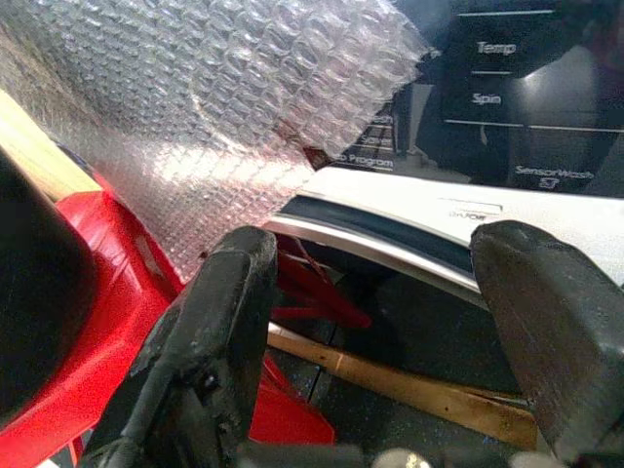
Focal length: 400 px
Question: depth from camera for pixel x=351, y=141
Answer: 132 millimeters

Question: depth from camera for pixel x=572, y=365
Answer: 63 millimeters

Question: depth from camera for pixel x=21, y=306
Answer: 279 millimeters

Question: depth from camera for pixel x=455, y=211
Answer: 201 millimeters

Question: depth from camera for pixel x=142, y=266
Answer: 382 millimeters

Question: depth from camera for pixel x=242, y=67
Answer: 136 millimeters

